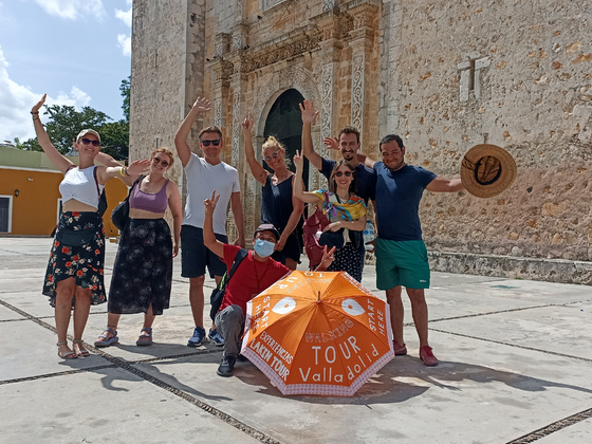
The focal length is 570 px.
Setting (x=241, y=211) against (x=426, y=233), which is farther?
(x=426, y=233)

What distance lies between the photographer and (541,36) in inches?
322

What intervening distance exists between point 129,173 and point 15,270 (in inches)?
233

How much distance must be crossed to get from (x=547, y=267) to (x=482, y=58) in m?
3.48

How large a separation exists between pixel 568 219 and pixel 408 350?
17.0ft

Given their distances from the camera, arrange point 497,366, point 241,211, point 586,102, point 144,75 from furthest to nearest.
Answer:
point 144,75 → point 586,102 → point 241,211 → point 497,366

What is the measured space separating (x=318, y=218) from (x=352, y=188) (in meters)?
0.30

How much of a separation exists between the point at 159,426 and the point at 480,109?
8010mm

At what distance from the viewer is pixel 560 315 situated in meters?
5.06

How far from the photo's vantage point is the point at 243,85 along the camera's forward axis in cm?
1437

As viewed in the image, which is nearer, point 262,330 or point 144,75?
point 262,330

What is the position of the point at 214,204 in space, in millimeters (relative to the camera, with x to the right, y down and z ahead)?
(-496, -106, 3466)

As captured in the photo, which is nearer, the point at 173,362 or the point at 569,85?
the point at 173,362

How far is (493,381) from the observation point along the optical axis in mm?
2957

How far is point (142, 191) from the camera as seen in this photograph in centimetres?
376

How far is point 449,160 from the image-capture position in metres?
9.50

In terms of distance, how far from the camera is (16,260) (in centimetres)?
1043

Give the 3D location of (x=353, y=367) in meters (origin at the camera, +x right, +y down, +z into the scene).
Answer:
(0.27, 0.68, 2.65)

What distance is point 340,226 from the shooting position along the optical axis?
11.2 feet

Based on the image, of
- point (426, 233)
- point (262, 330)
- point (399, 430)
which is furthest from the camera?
point (426, 233)

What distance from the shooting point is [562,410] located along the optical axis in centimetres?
246

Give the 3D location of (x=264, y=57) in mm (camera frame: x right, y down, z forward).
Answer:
(-746, -3956, 13702)

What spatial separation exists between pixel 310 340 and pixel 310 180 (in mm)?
9446
